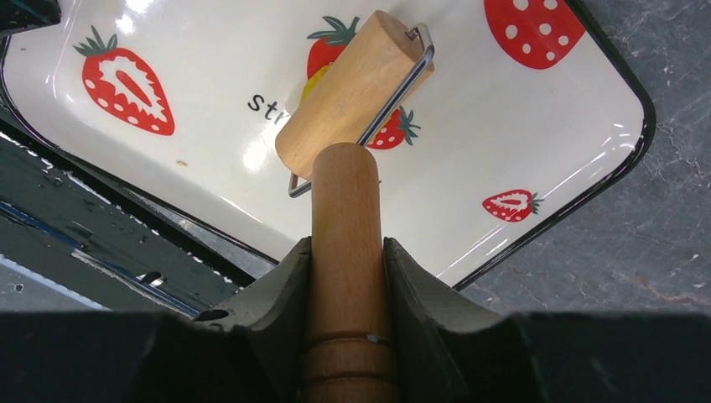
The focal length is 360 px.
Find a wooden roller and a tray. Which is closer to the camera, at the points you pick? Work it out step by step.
Wooden roller: pixel (334, 115), depth ≈ 18.4 cm
Tray: pixel (521, 129), depth ≈ 24.8 cm
Compare the depths: 18.4 < 24.8
Closer: wooden roller
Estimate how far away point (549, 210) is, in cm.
29.0
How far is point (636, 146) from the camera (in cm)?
25.8
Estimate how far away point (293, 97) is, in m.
0.23
